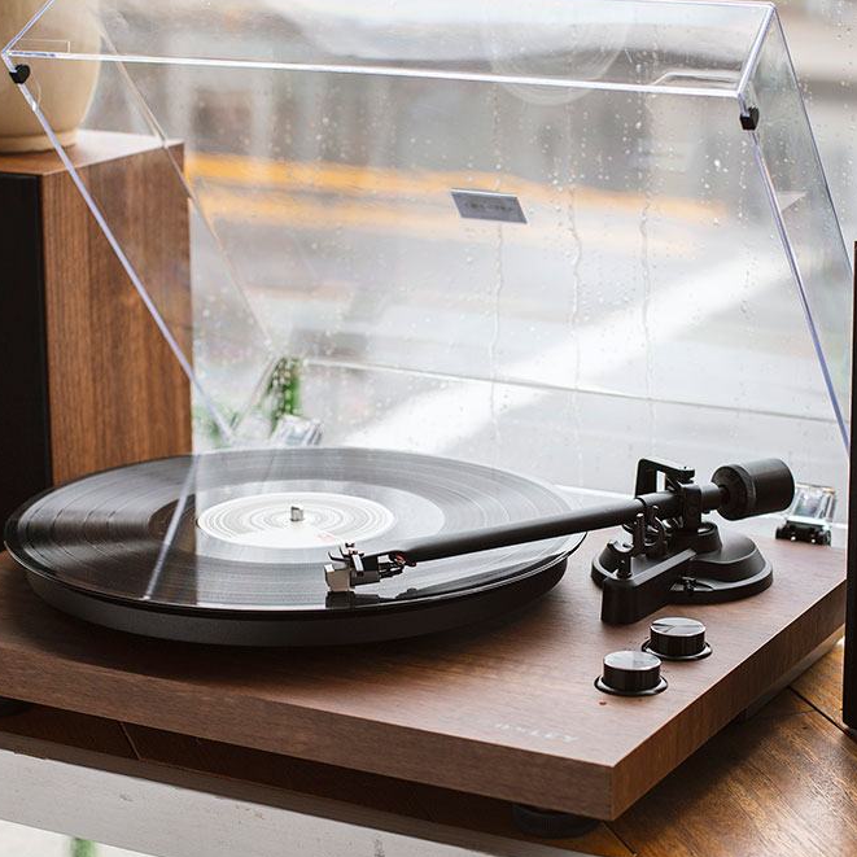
Prompt: How far away does the vinyl record sit from the point where this was shot in cm?
Response: 129.0 cm

Prompt: Need to know how long the vinyl record is before moving on. I need it in cm.
Response: 30.6 cm

Prompt: From the image, estimate how long the large black knob at 632,673 really is. I need it in cm.
Response: 3.3 cm

